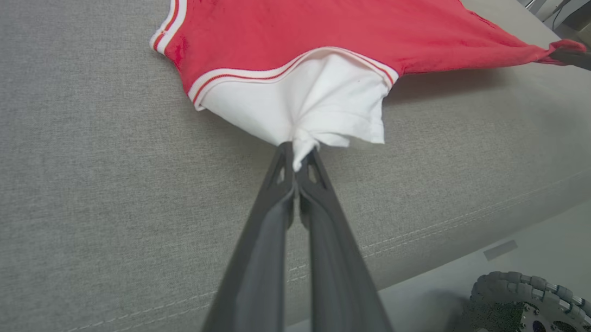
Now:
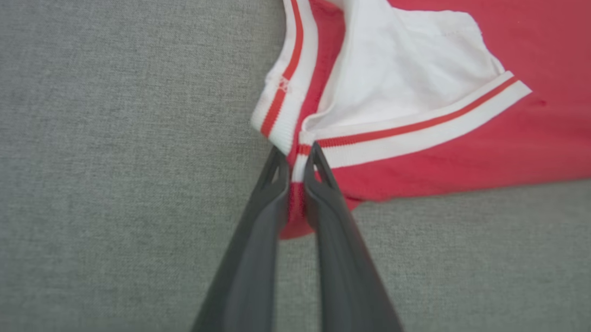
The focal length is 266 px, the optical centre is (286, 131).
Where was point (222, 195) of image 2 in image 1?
[159, 136]
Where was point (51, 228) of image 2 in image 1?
[30, 178]
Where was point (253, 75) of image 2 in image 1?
[168, 62]
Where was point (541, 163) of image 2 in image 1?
hidden
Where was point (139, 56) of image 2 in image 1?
[81, 61]
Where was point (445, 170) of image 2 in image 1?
hidden
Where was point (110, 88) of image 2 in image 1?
[63, 83]
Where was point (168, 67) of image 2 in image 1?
[105, 65]
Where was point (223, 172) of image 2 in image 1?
[157, 123]
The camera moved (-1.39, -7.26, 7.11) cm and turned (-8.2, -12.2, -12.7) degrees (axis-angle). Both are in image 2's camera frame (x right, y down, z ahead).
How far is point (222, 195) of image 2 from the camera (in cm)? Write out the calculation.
In image 1: (159, 136)
Lens distortion: small
Without the rotation = (159, 136) rotated by (8.2, 12.2, 12.7) degrees = (227, 78)
Parallax in y = 78 - 195 = -117 px
Pixels from centre = 78 - 131 = -53 px
Depth = (focal length * move down - pixels from centre * move ahead) / parallax = (266 * (-7.26) - (-53) * 7.11) / (-117) = (-1931.16 - (-376.83)) / (-117) = -1554.33 / (-117) = 13.3 cm
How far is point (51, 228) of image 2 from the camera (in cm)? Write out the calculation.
In image 1: (30, 178)
Lens distortion: too large to triangulate
Depth by eye ≈ 11.8 cm
